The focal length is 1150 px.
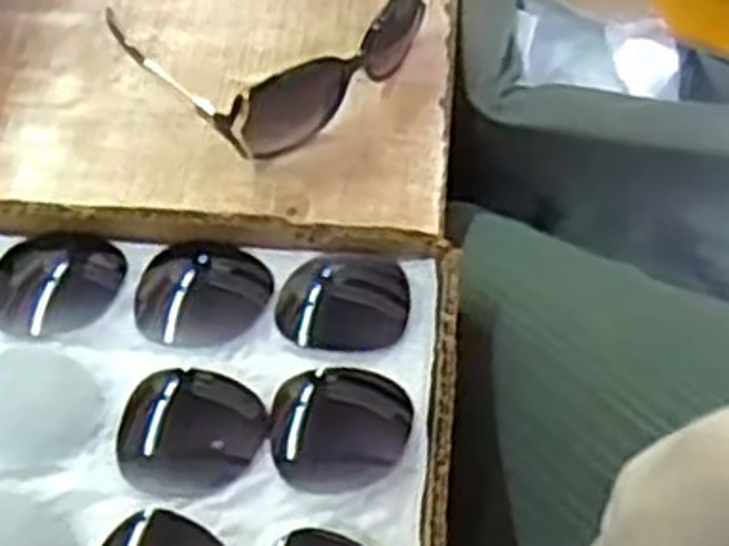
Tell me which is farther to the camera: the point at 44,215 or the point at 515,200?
the point at 515,200

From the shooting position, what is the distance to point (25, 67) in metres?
0.629

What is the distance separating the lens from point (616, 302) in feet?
1.794

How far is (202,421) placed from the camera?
1.700 ft

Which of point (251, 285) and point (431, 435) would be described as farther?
point (251, 285)

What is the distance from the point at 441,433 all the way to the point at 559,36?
297 mm

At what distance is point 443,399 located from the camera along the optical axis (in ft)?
1.568

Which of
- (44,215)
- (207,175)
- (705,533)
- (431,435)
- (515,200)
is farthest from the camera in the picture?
(515,200)

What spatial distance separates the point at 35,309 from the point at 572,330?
0.832ft

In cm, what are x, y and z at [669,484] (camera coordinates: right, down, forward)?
(5.6, 3.9, 20.8)

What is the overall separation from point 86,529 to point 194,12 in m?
0.316

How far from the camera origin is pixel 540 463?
49.1 centimetres

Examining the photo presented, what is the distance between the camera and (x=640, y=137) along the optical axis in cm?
60.5

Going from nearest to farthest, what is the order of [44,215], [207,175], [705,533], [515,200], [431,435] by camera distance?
[705,533] → [431,435] → [44,215] → [207,175] → [515,200]

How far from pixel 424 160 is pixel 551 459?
179 mm

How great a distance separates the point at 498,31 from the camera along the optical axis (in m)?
0.657

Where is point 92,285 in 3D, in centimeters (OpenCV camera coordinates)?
(-12.9, 0.6, 55.3)

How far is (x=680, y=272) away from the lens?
70.3 centimetres

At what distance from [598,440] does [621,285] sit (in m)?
0.105

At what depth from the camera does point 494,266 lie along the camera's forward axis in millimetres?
571

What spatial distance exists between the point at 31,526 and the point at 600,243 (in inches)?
15.08

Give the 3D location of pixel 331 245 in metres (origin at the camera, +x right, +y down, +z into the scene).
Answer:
(-0.015, -0.013, 0.526)
